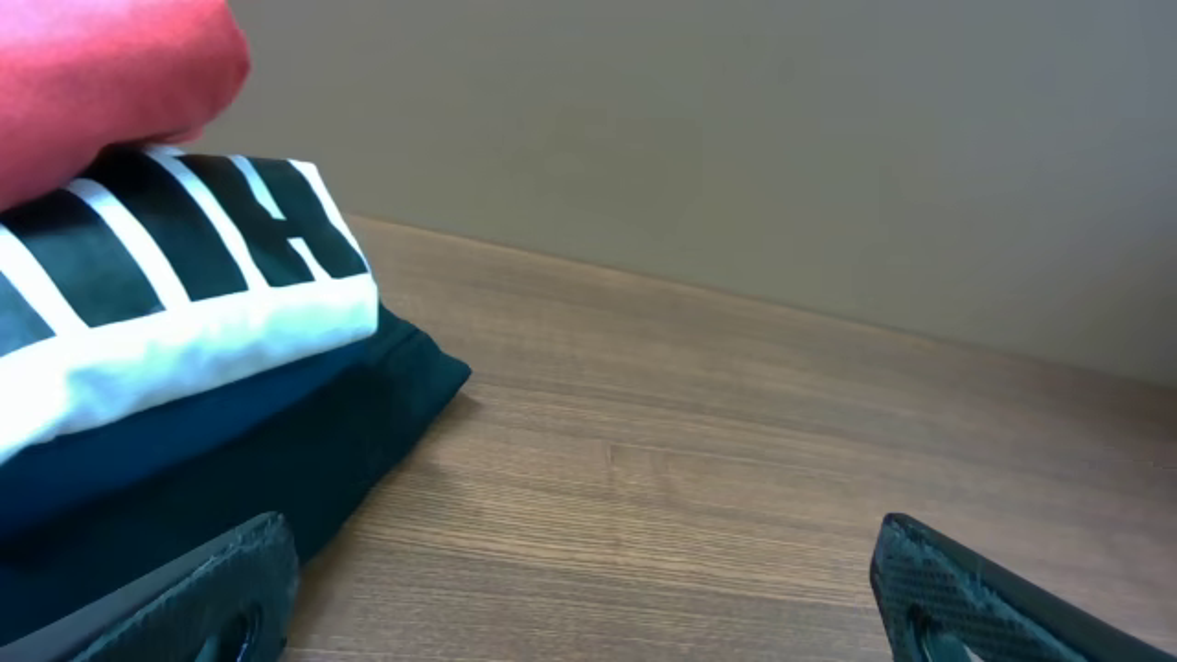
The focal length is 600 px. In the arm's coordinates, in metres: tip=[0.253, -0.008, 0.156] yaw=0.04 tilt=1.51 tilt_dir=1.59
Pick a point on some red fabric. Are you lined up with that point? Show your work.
Red fabric: at (124, 70)
Where the gripper would land if it went straight down: below the image
Offset right in the image ≈ -0.152 m
Offset up in the image ≈ 0.132 m
Image right, in the arm's axes = (cos(yaw), sin(yaw)) = (cos(0.04), sin(0.04)) = (0.999, 0.040)
Image up, in the arm's axes = (-sin(yaw), cos(yaw)) = (-0.040, 0.999)
Move = offset right · image right + offset up · image up = -0.152 · (0.999, 0.040) + 0.132 · (-0.040, 0.999) = (-0.157, 0.126) m
Target = tip + move = (0.253, -0.008) + (-0.157, 0.126) = (0.096, 0.118) m
Length of the move = √((-0.157)² + 0.126²) = 0.201 m
Lined up (within 0.02 m)? 0.201 ≥ 0.02, so no
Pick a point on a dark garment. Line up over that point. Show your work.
Dark garment: at (96, 460)
Where the gripper would land if it went straight down: below the image
Offset right in the image ≈ -0.135 m
Offset up in the image ≈ 0.073 m
Image right, in the arm's axes = (cos(yaw), sin(yaw)) = (cos(0.04), sin(0.04)) = (0.999, 0.040)
Image up, in the arm's axes = (-sin(yaw), cos(yaw)) = (-0.040, 0.999)
Move = offset right · image right + offset up · image up = -0.135 · (0.999, 0.040) + 0.073 · (-0.040, 0.999) = (-0.138, 0.068) m
Target = tip + move = (0.253, -0.008) + (-0.138, 0.068) = (0.115, 0.060) m
Length of the move = √((-0.138)² + 0.068²) = 0.154 m
Lined up already (within 0.02 m)? 0.154 ≥ 0.02, so no
